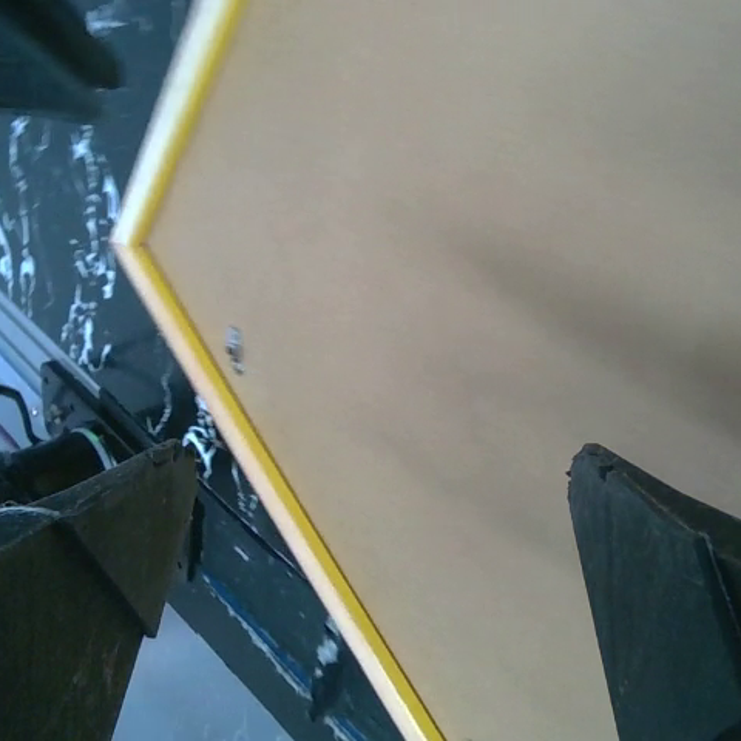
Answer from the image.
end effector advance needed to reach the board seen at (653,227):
6.6 centimetres
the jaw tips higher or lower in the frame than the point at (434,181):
lower
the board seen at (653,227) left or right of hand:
right
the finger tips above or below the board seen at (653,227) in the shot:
below
